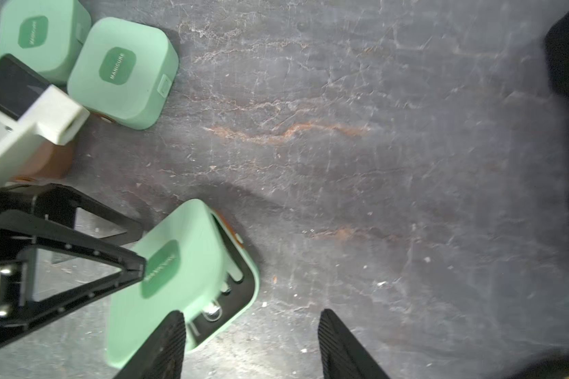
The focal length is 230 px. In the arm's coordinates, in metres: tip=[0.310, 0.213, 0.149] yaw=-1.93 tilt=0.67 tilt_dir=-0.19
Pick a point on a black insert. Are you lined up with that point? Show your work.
Black insert: at (244, 284)
Where the gripper would land if it went straight down: (272, 281)
Gap right in the picture ≈ -0.027 m
Gap up in the picture ≈ -0.002 m
Picture right, in the arm's axes = (cos(yaw), sin(yaw)) = (cos(-1.93), sin(-1.93)) = (-0.352, -0.936)
Picture up, in the arm's axes = (-sin(yaw), cos(yaw)) = (0.936, -0.352)
Move = gap right * picture right + gap up * picture up = -0.027 * (-0.352, -0.936) + (-0.002) * (0.936, -0.352) = (0.008, 0.026) m
Target = tip + move = (0.310, 0.213) + (0.008, 0.026) = (0.318, 0.239) m
Length of the move = sqrt(0.008^2 + 0.026^2) = 0.027 m
Lined up (within 0.02 m)? 0.027 >= 0.02, so no
